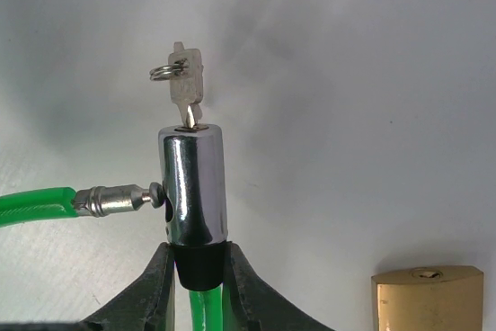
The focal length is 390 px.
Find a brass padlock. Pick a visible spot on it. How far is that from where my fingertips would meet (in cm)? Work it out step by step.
Where the fingertips would meet: pixel (201, 250), depth ≈ 14.9 cm
Brass padlock: pixel (428, 298), depth ≈ 17.6 cm
Ahead = object depth − fingertip depth = 17.6 − 14.9 = 2.7 cm
Right of the fingertips ≈ 10.4 cm
Down from the fingertips ≈ 2.5 cm
Straight-line distance = √(ahead² + right² + down²) = √(2.7² + 10.4² + 2.5²) = 11.0 cm
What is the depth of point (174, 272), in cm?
10.9
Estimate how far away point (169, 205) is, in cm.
13.3
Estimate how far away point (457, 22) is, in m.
0.163
